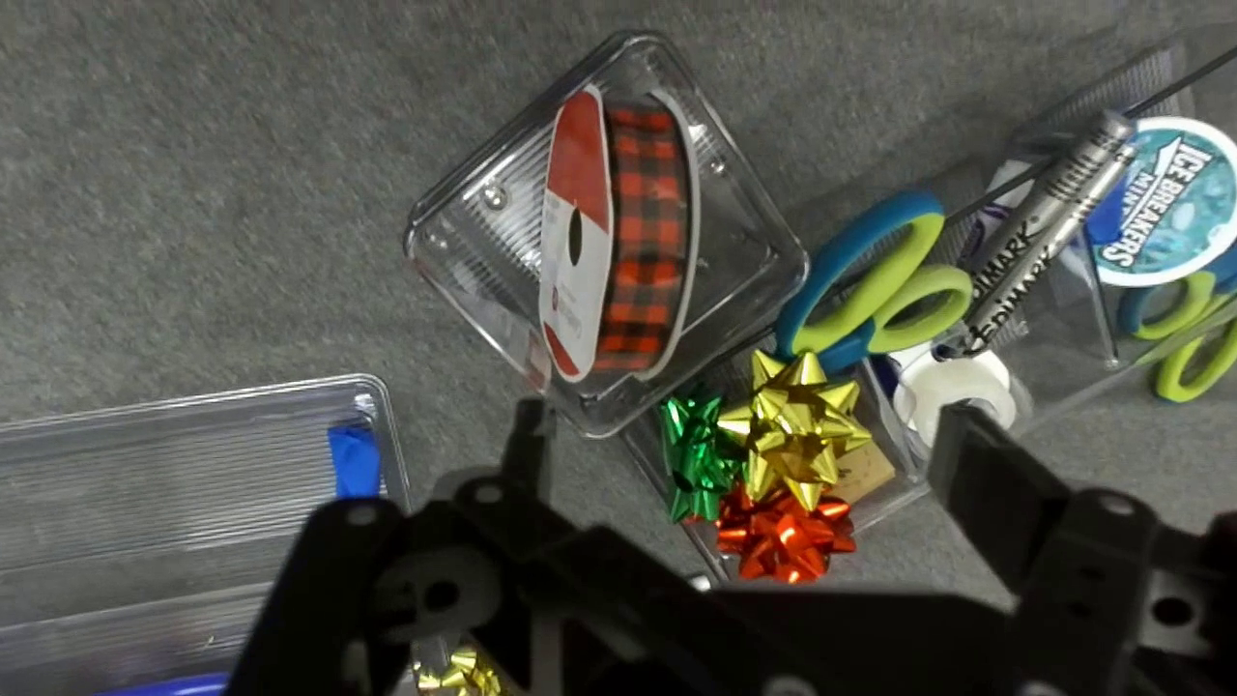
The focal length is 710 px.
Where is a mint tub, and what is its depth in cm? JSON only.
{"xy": [1169, 198], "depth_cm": 32.2}
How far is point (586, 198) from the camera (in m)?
0.218
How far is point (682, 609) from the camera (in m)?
0.083
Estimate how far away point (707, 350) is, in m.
0.245
